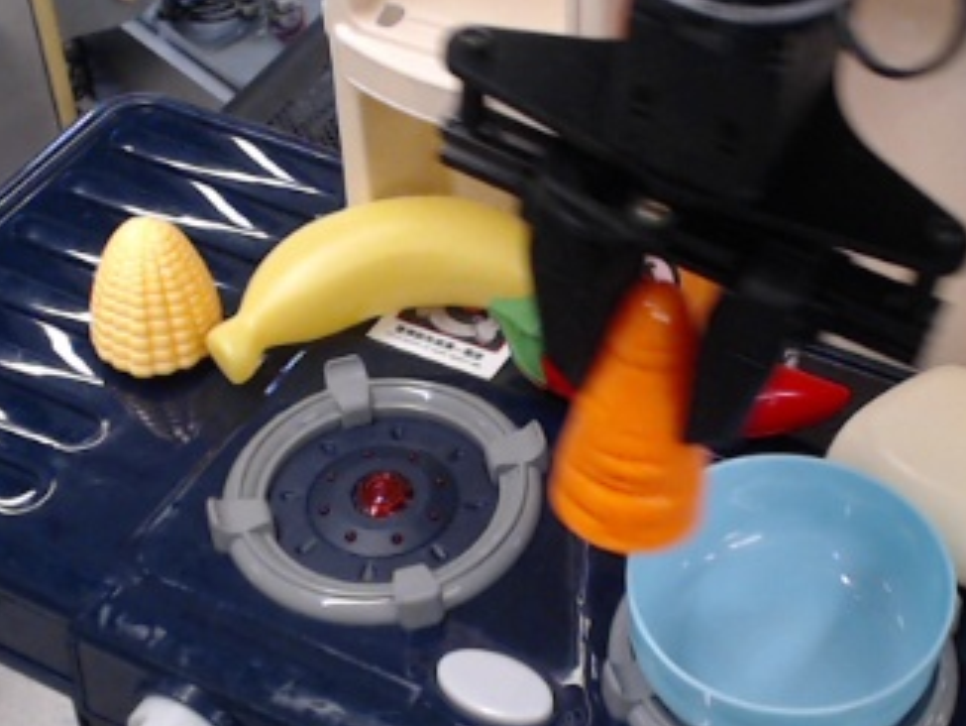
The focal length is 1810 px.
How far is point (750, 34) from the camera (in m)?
0.287
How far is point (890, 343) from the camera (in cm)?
33.0
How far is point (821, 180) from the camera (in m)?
0.318
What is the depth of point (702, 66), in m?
0.296
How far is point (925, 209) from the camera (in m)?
0.316
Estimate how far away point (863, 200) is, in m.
0.316
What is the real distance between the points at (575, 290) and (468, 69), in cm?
4.6
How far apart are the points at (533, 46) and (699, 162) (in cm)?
4.5
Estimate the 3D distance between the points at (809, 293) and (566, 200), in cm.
4.8
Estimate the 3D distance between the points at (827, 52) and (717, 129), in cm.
3.0
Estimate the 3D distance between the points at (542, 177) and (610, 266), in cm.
2.9
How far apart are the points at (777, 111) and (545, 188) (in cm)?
5.2
